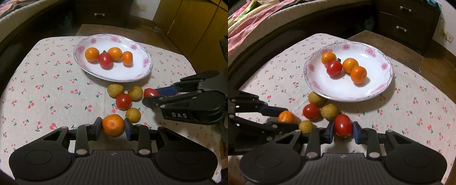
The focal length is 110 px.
1. Is the flowered white plate @ (147, 62) less than 0.1 m away from where the picture was taken? Return a boolean.
False
2. How far does the loose tomato @ (123, 101) lie from the point of view of this shot? Report lengths in m. Roughly is fine. Number only.
0.18
3. I want to know how far pixel (154, 134) is from the camera. Report lengths in m. Roughly is fine. Number only.
0.09
4. how far between the flowered white plate @ (147, 62) and the cherry-print tablecloth @ (47, 88)
Report lengths in m. Roughly is fine. Number only.
0.23
5. What is the depth value of pixel (29, 48)? Report lengths in m. Roughly is fine. Number only.
0.27
